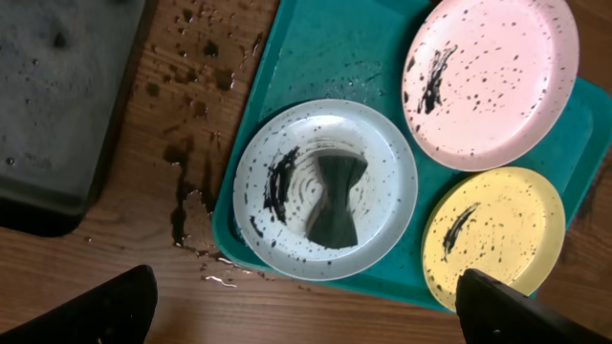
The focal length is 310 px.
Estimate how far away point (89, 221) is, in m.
0.292
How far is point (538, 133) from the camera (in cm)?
32.8
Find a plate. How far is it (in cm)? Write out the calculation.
Location: (491, 68)
Edge pixels: (403, 85), (573, 85)
Apparent size = 573 − 403 = 170 px
Physical size ≈ 17.6 cm
Distance = focal length × physical size ÷ apparent size = 310 × 17.6 ÷ 170 = 32.1 cm
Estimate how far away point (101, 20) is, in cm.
25.5
